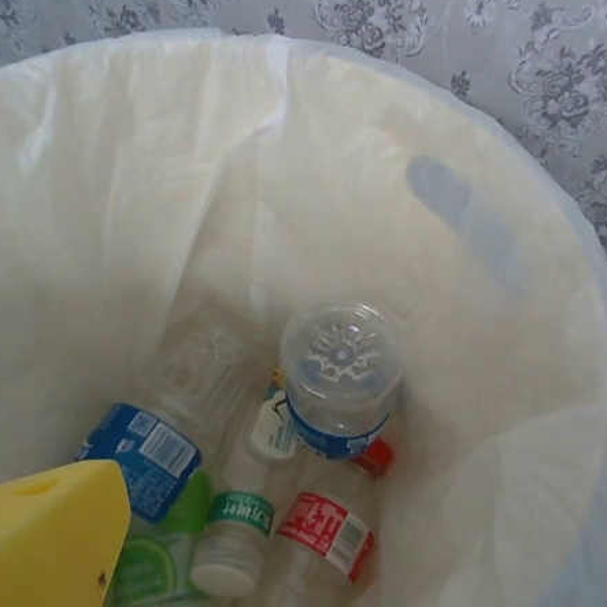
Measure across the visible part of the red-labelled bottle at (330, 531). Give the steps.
Real size ≈ 6.2 cm
Edges: (288, 510), (373, 552)
Size in the image = √((373 - 288)² + (552 - 510)²) = 95 px
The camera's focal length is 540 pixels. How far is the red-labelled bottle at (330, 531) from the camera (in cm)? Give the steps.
Distance = focal length × real size / size in the image = 540 × 6.2 / 95 = 35.2 cm
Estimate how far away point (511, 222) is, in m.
0.218
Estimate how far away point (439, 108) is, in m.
0.235
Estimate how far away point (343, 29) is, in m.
0.302
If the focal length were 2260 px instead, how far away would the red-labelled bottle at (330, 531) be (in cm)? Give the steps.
Distance = focal length × real size / size in the image = 2260 × 6.2 / 95 = 147.5 cm
